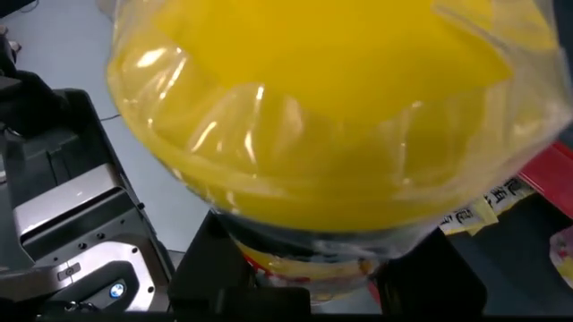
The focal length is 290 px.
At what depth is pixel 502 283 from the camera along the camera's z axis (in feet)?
1.771

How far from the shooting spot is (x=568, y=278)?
20.29 inches

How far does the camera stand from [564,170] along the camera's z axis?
225 mm

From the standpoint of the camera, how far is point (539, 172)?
0.788ft

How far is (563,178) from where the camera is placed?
227 millimetres

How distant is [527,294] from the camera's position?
526mm

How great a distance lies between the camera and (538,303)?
0.517 metres

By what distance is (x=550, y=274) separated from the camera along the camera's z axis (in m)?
0.534
